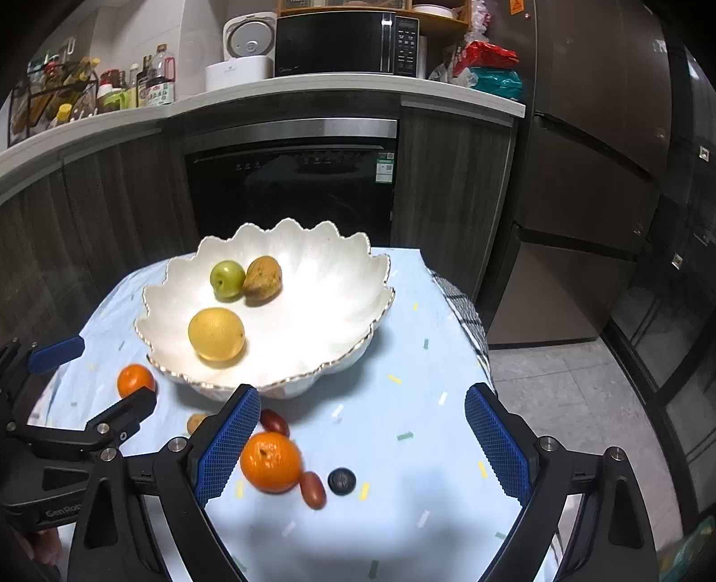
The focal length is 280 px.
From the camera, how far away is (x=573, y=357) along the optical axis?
0.89 meters

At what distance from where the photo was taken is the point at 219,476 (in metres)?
0.07

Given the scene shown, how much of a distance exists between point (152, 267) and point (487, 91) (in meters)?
0.88

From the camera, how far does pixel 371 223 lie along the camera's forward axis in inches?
30.39

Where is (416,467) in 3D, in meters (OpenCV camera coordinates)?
(0.046, 0.137, 0.181)

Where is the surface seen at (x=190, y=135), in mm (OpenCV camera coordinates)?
(-464, -440, 578)

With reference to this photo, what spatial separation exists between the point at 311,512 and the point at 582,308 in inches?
44.44

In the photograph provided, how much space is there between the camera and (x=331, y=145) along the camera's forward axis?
63.7 cm

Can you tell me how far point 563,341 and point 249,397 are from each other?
128.9 cm

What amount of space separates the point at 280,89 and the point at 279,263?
0.47 meters

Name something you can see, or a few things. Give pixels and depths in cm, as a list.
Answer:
- white scalloped bowl (340, 287): 35.3 cm
- yellow lemon (216, 334): 23.0 cm
- green fruit (226, 279): 32.1 cm
- oven (291, 188): 70.1 cm
- dark blueberry (342, 481): 16.4 cm
- checked towel (461, 305): 35.6 cm

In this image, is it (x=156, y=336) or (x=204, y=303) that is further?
(x=204, y=303)

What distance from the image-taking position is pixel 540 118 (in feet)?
1.62

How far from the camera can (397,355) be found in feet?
0.92

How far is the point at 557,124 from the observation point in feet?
1.58

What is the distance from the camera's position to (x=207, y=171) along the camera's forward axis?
2.123 ft

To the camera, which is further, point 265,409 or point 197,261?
point 197,261
